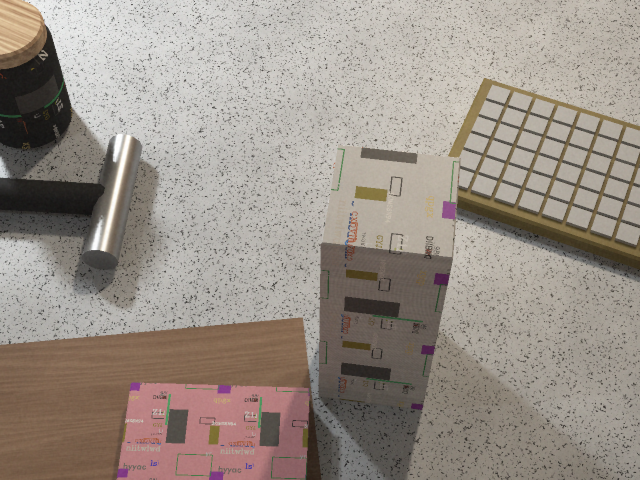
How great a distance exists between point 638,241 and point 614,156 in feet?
0.269

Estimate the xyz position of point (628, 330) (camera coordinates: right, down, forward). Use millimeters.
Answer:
(224, 66, 763)

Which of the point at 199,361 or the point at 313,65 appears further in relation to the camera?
the point at 313,65

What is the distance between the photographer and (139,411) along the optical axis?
704 millimetres

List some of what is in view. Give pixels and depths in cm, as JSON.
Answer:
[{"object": "box", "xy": [384, 273], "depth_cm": 59.0}]

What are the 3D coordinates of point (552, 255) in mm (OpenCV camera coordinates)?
(177, 12, 799)

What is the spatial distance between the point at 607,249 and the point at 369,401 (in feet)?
0.717

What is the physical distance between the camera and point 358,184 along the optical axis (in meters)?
0.597

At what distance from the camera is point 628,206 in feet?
2.641

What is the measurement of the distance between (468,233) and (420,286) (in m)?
0.224

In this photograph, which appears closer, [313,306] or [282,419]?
[282,419]

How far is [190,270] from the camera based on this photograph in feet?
2.589

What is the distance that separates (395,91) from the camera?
89.3cm

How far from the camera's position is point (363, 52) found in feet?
3.013

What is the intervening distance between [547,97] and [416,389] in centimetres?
30.5

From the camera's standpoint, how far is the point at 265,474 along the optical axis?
2.229ft

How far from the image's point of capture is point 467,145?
2.749ft

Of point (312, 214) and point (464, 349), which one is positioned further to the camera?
point (312, 214)
